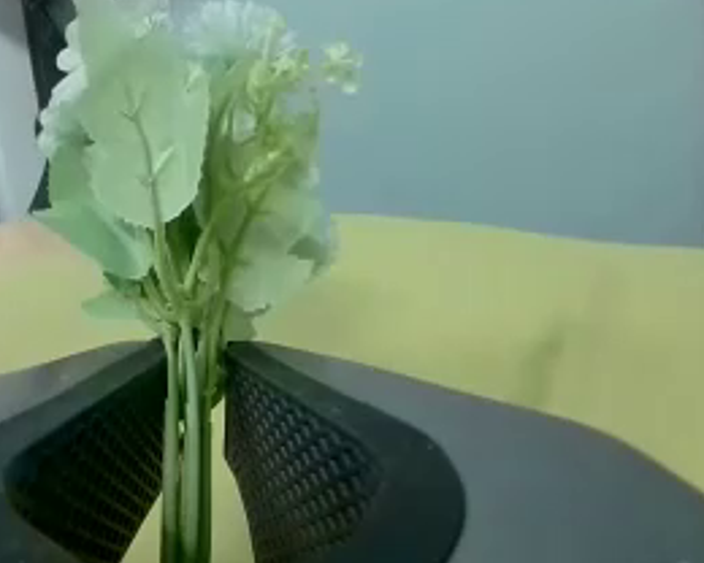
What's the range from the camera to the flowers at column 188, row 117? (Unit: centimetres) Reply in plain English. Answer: Around 8.5 centimeters.
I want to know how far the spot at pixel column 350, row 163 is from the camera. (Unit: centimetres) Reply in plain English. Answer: Roughly 91.9 centimeters.
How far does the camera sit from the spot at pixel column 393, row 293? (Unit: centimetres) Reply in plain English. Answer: Somewhere near 38.1 centimeters.
